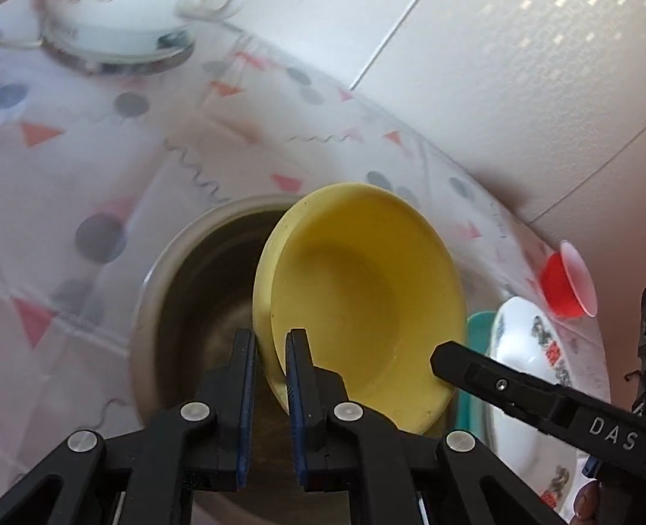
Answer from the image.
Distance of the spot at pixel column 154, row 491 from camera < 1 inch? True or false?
False
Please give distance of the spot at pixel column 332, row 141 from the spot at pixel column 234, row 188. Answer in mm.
Roughly 128 millimeters
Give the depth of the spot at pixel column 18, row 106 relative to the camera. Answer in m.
Roughly 0.174 meters
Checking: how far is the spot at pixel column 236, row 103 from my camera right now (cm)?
Roughly 28.5 centimeters
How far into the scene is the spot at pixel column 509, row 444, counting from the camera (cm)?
Roughly 26.1 centimeters
